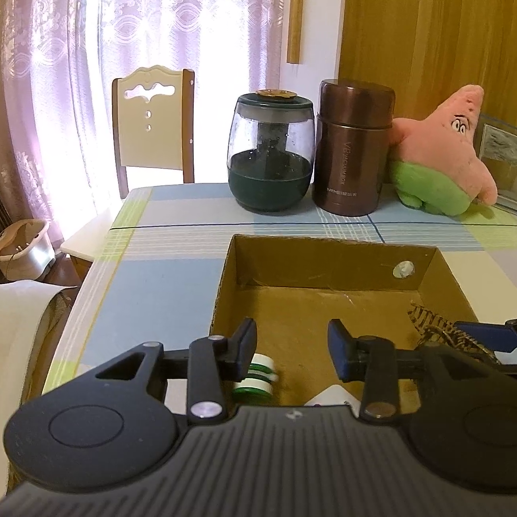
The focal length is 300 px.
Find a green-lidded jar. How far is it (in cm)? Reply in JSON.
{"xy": [272, 137], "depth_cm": 37.9}
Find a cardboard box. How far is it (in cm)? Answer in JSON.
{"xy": [292, 284], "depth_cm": 30.9}
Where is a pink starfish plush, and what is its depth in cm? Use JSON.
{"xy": [431, 146], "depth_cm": 40.2}
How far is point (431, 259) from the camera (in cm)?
29.8
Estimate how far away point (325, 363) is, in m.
0.244
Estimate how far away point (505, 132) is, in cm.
45.5
